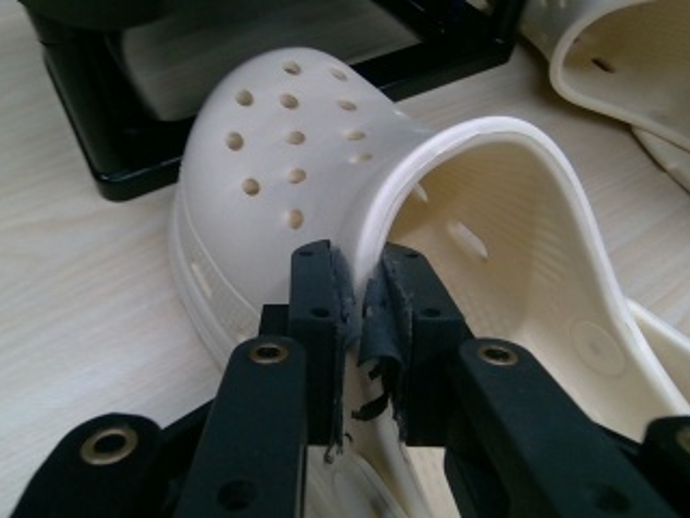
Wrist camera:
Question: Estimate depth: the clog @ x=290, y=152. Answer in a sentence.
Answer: The camera is 152 millimeters from the clog @ x=290, y=152.

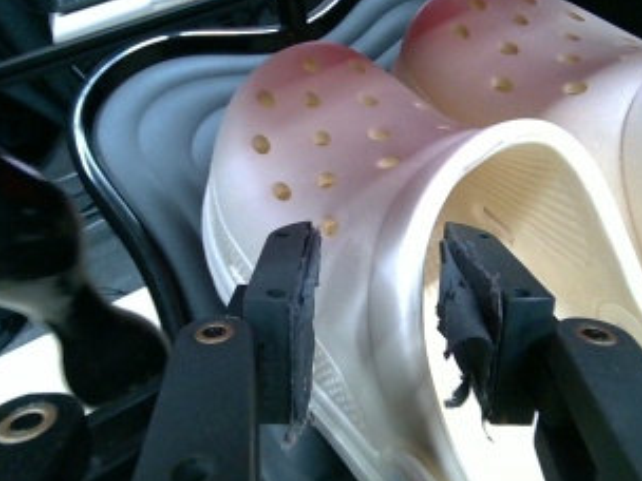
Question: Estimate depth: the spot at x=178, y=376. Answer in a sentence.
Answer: The camera is 61 millimeters from the spot at x=178, y=376.

